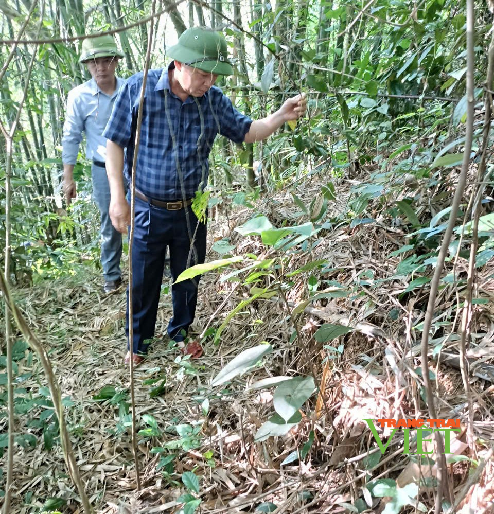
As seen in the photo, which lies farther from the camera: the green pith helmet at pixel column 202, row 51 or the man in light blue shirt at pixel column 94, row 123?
The man in light blue shirt.
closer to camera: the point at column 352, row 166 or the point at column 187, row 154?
The point at column 187, row 154.
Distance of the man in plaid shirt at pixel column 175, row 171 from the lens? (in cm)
About 317 cm.
